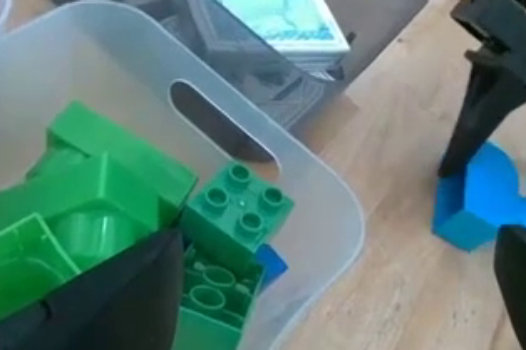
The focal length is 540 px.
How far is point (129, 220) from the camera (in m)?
0.183
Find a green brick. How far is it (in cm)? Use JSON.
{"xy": [240, 208], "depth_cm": 20.7}
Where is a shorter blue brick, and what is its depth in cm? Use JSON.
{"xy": [481, 205], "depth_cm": 30.8}
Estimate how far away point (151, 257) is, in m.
0.090
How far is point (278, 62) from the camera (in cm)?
24.0
